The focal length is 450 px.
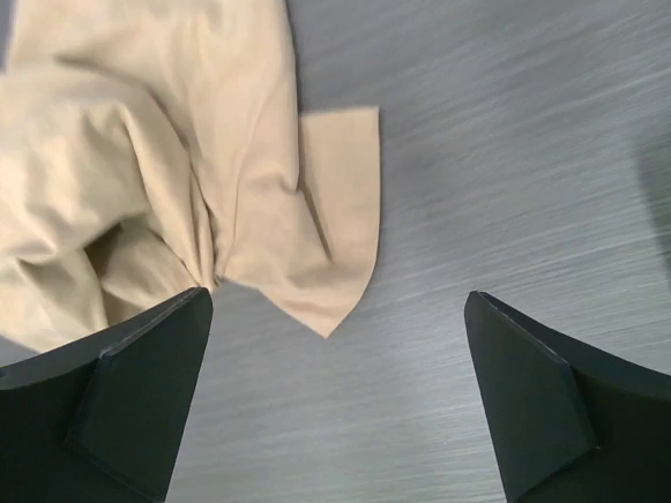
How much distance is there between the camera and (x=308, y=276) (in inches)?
13.12

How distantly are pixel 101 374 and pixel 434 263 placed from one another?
0.251m

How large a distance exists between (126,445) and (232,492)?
34.0 centimetres

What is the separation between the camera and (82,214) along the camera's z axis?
28.7 cm

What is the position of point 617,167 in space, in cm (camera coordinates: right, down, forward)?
(17.0, -5.0, 26.6)

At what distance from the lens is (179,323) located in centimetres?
12.2

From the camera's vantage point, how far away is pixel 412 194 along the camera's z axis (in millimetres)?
307

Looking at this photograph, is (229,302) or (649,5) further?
(229,302)

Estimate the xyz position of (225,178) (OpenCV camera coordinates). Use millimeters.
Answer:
(-84, -56, 348)

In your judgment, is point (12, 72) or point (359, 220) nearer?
point (359, 220)

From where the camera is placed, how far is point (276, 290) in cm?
34.4

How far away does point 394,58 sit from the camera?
0.978ft

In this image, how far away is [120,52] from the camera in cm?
36.3

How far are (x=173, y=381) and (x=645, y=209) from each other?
0.277 m

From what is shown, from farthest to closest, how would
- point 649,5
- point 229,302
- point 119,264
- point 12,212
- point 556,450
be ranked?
point 229,302
point 119,264
point 12,212
point 649,5
point 556,450

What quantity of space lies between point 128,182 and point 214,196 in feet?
0.216

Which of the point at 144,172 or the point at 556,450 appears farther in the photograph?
the point at 144,172

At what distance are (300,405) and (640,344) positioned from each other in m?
0.239

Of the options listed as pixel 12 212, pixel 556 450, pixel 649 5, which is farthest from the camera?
pixel 12 212

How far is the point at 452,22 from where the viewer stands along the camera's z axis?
28.4 cm

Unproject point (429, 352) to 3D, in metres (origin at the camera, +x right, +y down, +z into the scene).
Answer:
(0.066, 0.071, 0.318)

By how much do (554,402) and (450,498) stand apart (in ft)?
0.947

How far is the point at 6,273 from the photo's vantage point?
0.309 metres
